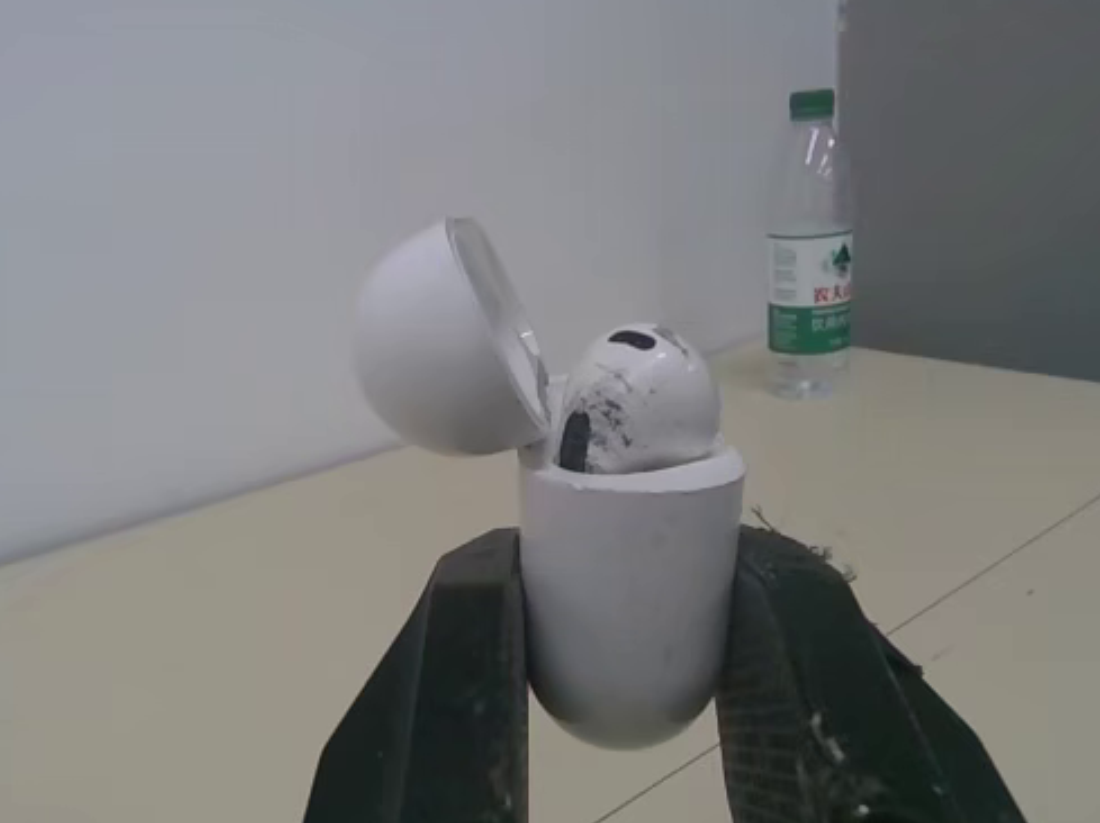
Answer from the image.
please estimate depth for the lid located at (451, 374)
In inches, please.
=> 2.9 in
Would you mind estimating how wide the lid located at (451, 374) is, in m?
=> 0.016 m
